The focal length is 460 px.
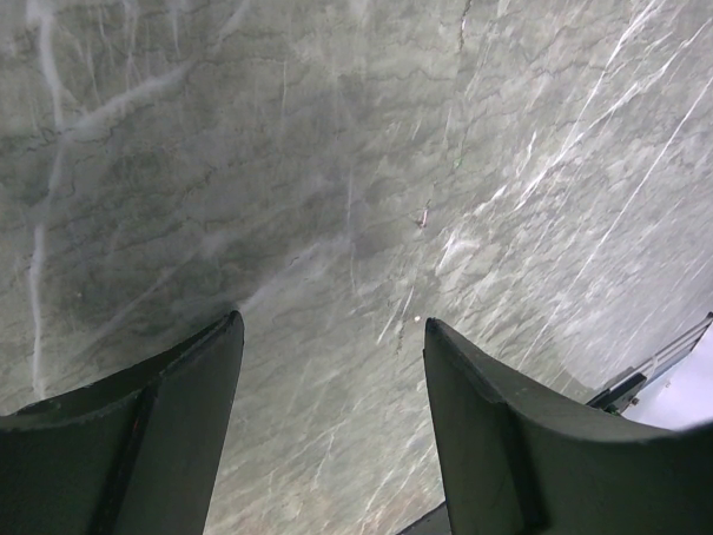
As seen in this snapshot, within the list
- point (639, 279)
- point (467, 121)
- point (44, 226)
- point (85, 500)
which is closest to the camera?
point (85, 500)

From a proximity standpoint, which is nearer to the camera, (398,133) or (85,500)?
(85,500)

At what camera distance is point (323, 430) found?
0.22 metres

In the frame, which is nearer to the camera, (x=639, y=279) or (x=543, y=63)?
(x=543, y=63)

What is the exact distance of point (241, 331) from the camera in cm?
14.9

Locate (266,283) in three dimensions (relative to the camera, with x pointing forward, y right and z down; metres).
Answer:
(0.149, -0.029, 0.005)

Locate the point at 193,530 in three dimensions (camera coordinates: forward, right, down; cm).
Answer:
(10.8, -3.9, 6.3)

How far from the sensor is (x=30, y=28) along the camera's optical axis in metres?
0.08

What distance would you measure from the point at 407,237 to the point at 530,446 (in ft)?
0.40

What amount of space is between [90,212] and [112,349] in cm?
4.4

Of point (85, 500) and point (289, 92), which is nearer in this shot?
point (85, 500)

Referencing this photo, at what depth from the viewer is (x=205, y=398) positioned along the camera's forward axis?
0.374 ft

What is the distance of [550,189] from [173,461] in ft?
0.64

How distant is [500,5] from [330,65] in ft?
0.20

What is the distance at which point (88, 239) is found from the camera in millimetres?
109

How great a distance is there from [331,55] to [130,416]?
9.6 cm

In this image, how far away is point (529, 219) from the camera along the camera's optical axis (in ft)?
0.73

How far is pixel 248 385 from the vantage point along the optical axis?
17.1cm

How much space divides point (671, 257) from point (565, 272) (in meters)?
0.18

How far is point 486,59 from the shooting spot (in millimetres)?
151

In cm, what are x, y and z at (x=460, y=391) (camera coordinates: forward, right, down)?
(10.2, 2.3, 2.7)

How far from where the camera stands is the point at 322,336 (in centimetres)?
18.1

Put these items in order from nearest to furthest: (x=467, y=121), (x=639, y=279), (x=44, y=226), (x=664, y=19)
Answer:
(x=44, y=226) < (x=467, y=121) < (x=664, y=19) < (x=639, y=279)
